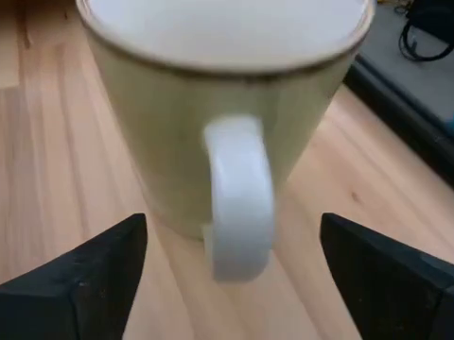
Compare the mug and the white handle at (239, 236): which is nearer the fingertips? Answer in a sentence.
Among the mug and the white handle, the end effector's fingertips are closer to the white handle.
